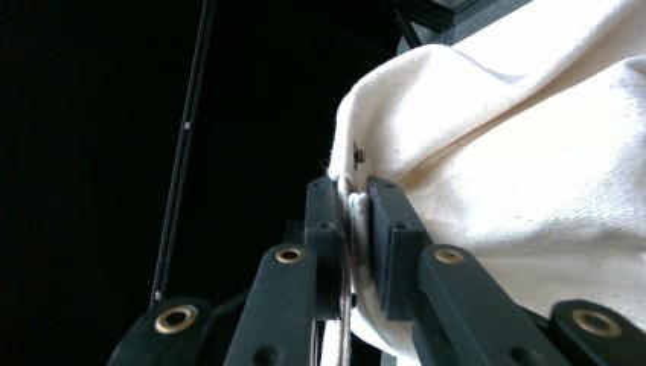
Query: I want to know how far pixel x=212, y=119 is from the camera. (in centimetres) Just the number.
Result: 112.2
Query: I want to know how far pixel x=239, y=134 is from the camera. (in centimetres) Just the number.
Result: 116.5
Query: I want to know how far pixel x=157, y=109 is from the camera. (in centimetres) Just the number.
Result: 104.2
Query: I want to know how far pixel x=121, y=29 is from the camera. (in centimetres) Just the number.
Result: 100.7
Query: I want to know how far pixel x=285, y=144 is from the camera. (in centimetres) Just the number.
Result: 125.4
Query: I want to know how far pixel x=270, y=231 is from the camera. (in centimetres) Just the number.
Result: 120.6
